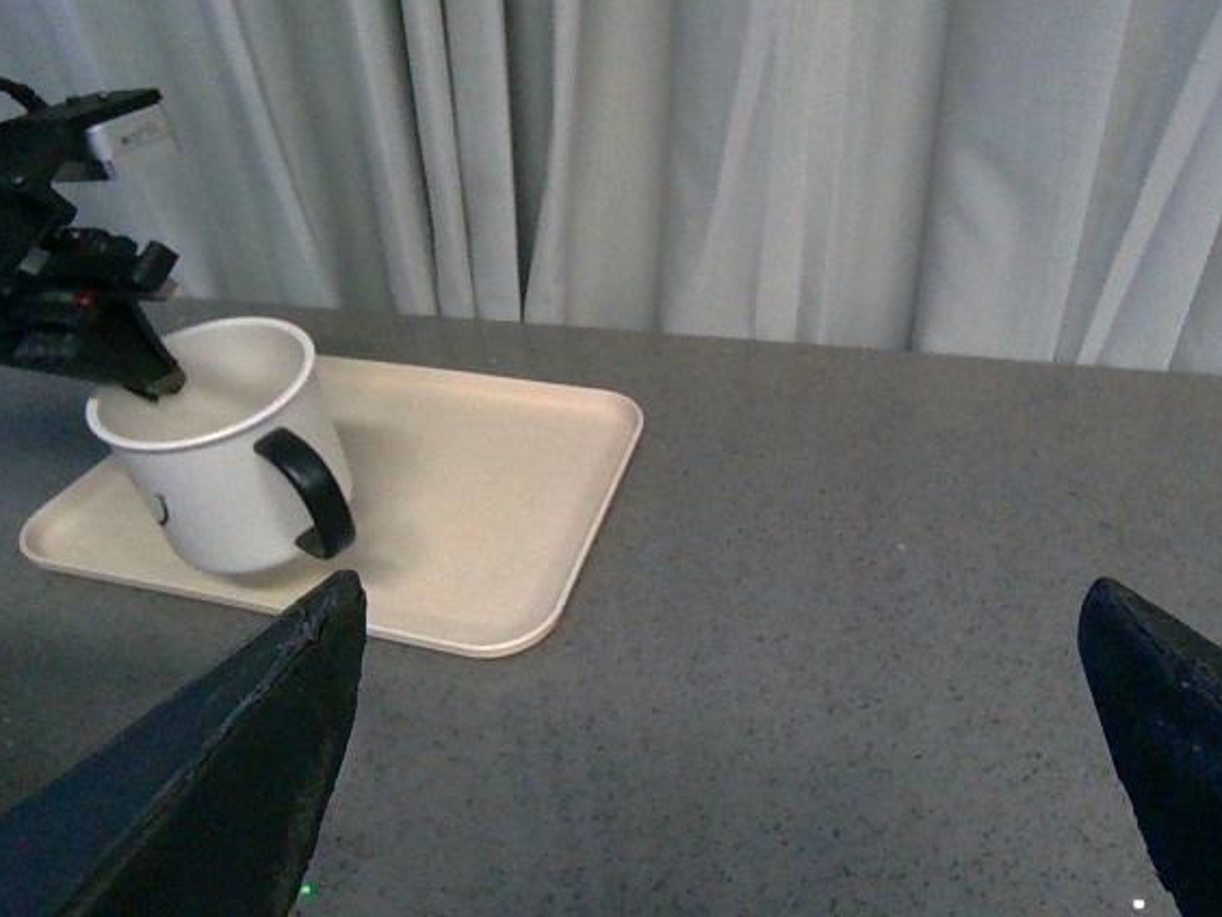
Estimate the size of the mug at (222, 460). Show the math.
Actual span ≈ 12.6 cm
Opposite edges: (185, 331), (255, 570)
Apparent span = √((255 - 185)² + (570 - 331)²) = 249 px
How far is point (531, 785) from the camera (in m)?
0.347
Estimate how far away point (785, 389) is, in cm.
61.4
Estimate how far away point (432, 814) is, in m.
0.337
